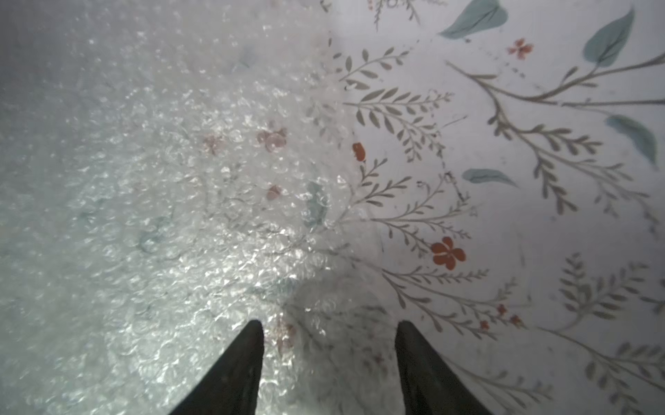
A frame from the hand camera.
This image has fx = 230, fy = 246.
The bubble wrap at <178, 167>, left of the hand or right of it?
Left
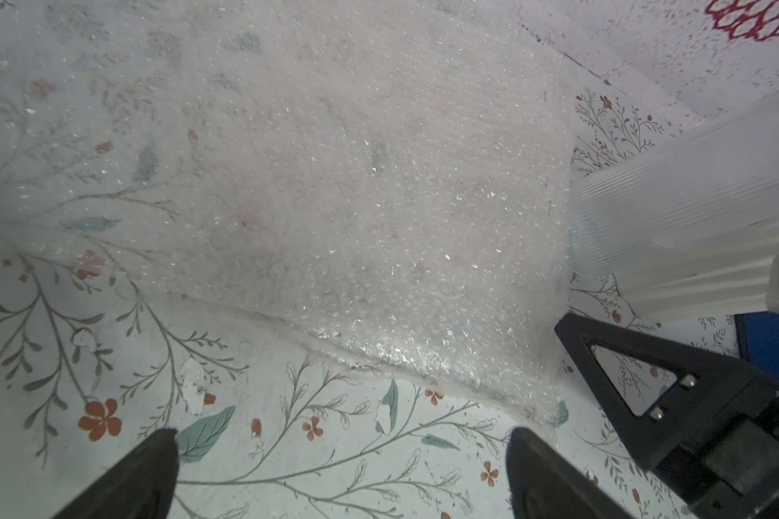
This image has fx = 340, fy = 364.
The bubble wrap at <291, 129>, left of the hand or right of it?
Left
